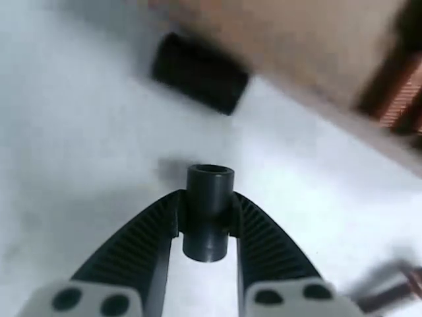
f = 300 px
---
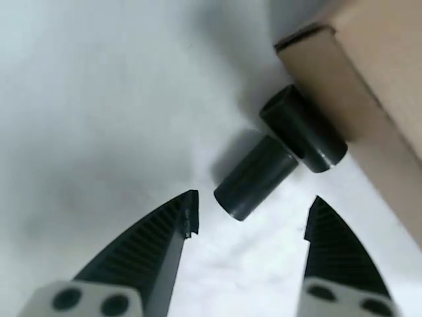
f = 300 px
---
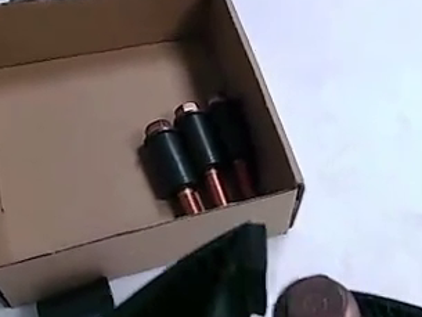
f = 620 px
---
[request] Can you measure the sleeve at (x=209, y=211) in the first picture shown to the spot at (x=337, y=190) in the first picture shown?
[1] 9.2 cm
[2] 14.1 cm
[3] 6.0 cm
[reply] 3
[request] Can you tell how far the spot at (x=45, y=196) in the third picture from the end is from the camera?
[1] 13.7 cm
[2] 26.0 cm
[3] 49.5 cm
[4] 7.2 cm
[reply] 1
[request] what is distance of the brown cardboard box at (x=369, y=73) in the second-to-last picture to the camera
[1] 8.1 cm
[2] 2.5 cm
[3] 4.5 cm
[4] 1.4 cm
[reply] 1
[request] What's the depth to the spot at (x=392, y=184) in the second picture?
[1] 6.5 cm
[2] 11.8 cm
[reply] 2
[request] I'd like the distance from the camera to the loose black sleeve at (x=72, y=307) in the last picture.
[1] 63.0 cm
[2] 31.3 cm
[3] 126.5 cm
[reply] 2
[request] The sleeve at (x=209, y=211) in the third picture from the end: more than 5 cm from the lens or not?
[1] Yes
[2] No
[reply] 1
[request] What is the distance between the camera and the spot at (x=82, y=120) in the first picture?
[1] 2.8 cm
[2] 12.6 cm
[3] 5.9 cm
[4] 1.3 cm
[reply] 2
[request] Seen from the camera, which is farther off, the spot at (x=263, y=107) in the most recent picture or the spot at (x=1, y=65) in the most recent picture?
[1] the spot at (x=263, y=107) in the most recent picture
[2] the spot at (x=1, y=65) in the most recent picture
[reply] 2
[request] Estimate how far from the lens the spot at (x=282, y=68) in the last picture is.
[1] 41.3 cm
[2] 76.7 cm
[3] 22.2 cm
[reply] 1
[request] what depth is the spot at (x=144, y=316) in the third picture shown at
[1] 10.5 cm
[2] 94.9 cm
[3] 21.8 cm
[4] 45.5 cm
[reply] 1
